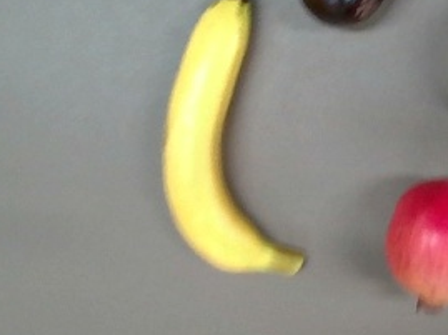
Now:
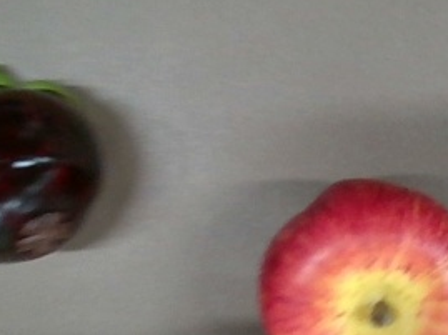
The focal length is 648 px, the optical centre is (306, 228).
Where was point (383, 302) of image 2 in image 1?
out of view
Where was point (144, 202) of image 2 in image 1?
[402, 5]
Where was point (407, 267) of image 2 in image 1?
out of view
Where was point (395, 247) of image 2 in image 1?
out of view
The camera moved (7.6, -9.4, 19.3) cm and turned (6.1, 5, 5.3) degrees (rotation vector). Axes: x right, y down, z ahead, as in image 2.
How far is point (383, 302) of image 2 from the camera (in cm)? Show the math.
Same point in image 1: out of view, so can't triangulate
Estimated depth ≈ 19.2 cm
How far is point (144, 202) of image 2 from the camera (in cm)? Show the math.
Same point in image 1: (402, 5)
Lens distortion: small
Corrected for the turn = (402, 5) rotated by (-6.1, -5, -5.3) degrees = (326, 76)
Shift in x = 326 − 144 = 182 px
Pixels from centre = 326 − 306 = 20 px
Depth = (focal length × move right − pixels from centre × move ahead) ÷ shift = (648 × 7.6 − 20 × 19.3) ÷ 182 = (4924.8 − 386) ÷ 182 = 4538.8 ÷ 182 = 24.9 cm
